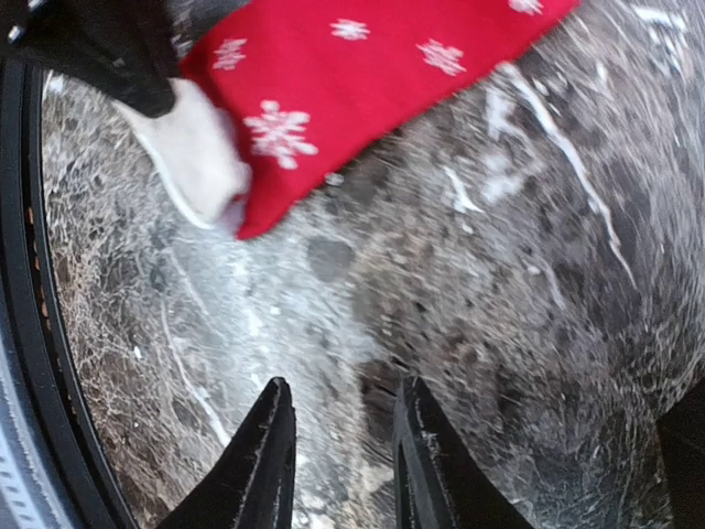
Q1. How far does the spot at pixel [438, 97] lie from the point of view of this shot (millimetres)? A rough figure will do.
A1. ~119 millimeters

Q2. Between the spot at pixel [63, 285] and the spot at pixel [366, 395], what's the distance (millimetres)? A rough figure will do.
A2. ~143 millimeters

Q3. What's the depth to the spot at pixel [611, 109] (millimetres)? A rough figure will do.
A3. ~117 millimeters

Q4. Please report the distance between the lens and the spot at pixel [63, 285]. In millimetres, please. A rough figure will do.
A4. ~142 millimeters

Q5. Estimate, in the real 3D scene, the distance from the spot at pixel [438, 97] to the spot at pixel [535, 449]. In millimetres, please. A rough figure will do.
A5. ~137 millimeters

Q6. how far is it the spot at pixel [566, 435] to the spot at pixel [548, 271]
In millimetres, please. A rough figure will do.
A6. ~67 millimeters

